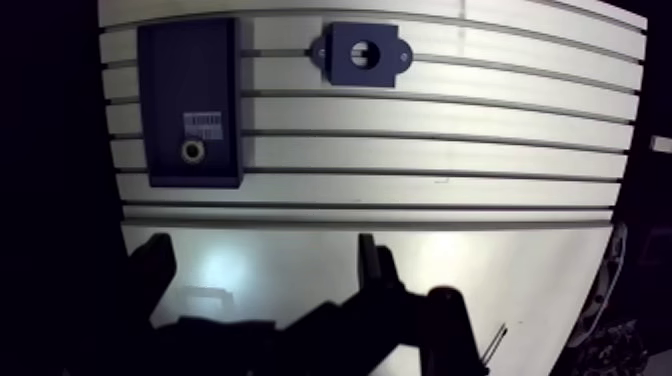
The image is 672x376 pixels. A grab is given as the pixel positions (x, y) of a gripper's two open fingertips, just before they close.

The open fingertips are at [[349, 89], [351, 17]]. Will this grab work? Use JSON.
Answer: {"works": true}

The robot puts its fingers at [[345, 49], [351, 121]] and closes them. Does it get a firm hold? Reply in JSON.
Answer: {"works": false, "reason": "finger_hits_object"}

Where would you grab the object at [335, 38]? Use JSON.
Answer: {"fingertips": [[362, 90], [363, 17]]}

